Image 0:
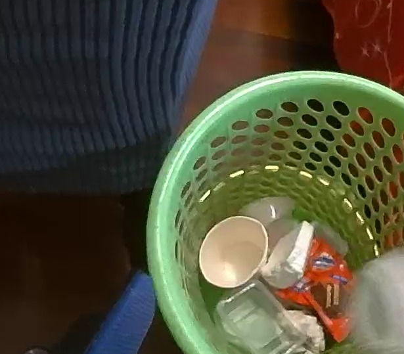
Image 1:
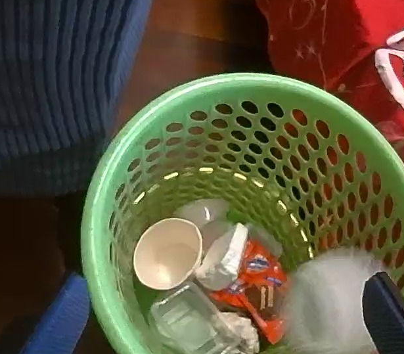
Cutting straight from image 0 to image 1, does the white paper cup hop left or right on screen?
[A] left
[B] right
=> A
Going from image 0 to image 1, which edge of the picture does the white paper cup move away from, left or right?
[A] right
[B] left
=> A
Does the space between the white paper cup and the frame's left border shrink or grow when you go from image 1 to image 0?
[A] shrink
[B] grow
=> B
